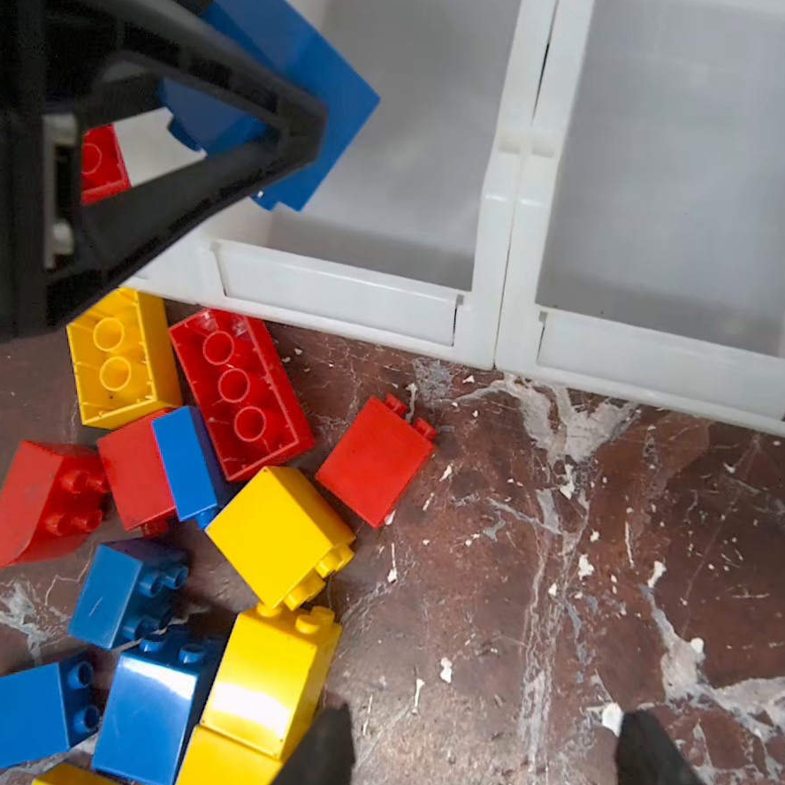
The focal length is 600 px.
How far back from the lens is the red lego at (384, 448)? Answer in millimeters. approx. 237 mm
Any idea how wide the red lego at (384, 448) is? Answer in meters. approx. 0.031 m
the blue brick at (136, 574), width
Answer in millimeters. approx. 33 mm
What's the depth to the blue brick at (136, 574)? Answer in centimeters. approx. 22.3 cm
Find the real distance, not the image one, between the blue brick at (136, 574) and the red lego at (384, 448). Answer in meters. approx. 0.100 m
